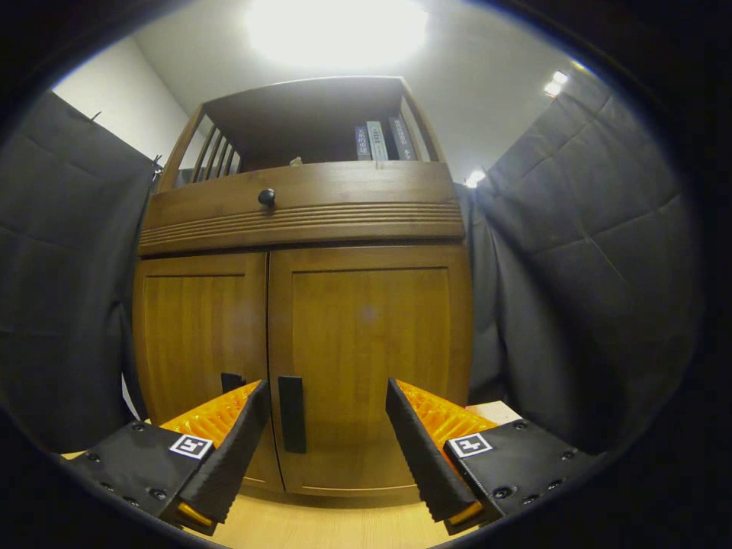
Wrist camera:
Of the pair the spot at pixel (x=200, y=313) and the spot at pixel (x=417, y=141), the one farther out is the spot at pixel (x=417, y=141).
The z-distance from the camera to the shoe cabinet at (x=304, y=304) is 31.4 centimetres.
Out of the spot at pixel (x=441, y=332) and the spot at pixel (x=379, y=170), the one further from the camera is the spot at pixel (x=379, y=170).
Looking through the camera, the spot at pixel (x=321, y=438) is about 27.9 centimetres away.
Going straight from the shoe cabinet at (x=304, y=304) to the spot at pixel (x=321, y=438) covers 23.2 centimetres.
